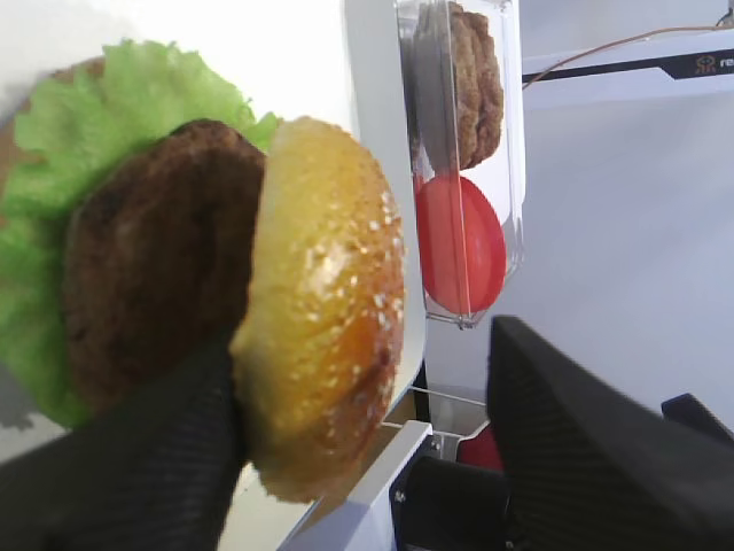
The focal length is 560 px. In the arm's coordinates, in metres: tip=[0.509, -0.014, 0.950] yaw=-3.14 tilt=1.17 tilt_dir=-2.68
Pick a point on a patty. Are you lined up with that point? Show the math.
Patty: pixel (162, 258)
Where the gripper would land, going straight down: (373, 379)
Error right in the picture ≈ -0.010 m
Error up in the picture ≈ 0.027 m
Picture right, in the arm's axes = (cos(yaw), sin(yaw)) = (cos(-3.14), sin(-3.14)) = (-1.000, -0.002)
Picture up, in the arm's axes = (-sin(yaw), cos(yaw)) = (0.002, -1.000)
Move = error right × picture right + error up × picture up = -0.010 × (-1.000, -0.002) + 0.027 × (0.002, -1.000) = (0.010, -0.027) m
New position = tip + move = (0.509, -0.014) + (0.010, -0.027) = (0.519, -0.041) m
Distance to move = √(0.010² + (-0.027)²) = 0.029 m
Lined up (within 0.02 m)? 0.029 ≥ 0.02, so no
